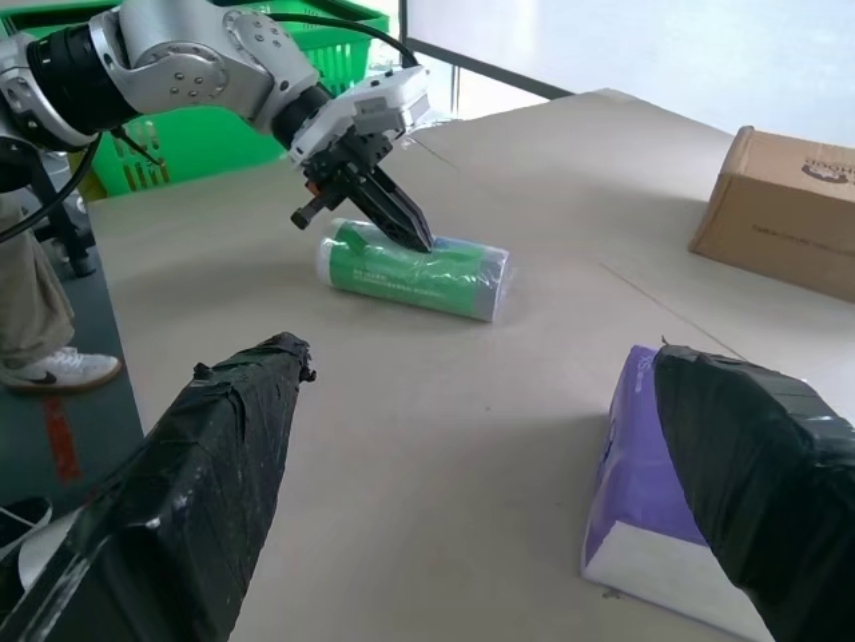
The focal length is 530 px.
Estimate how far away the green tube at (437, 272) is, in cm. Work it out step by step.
Real span ≈ 13.8 cm
Edge pixels: (320, 247), (504, 287)
Apparent span = √((504 − 320)² + (287 − 247)²) = 188 px
Depth = focal length × real span / apparent span = 530 × 13.8 / 188 = 38.9 cm
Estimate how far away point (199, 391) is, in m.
0.074
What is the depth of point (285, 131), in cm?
34.9
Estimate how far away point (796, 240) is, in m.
0.408
